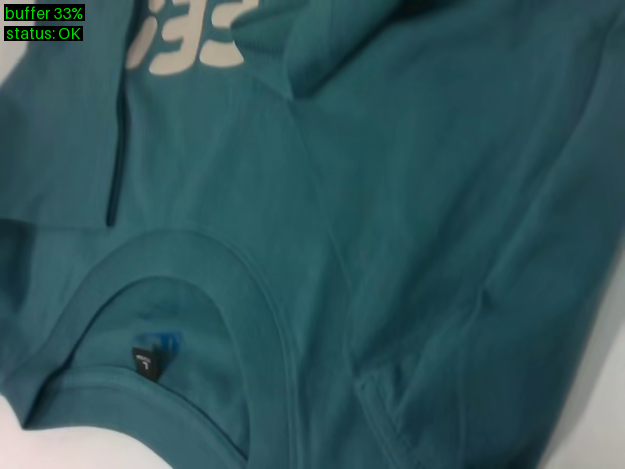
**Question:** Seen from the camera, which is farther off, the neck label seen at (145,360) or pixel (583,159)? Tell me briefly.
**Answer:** The more distant is the neck label seen at (145,360).

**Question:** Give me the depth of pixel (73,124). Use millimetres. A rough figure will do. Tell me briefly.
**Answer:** Its depth is about 368 millimeters.

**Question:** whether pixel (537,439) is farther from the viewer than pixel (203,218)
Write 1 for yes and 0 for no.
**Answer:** 0

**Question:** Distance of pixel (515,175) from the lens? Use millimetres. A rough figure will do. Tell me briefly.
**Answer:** It's 198 millimeters away.

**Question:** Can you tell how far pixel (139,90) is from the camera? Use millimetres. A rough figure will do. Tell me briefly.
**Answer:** About 337 millimeters.

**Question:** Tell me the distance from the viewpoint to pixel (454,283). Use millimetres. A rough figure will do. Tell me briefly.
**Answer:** About 202 millimeters.

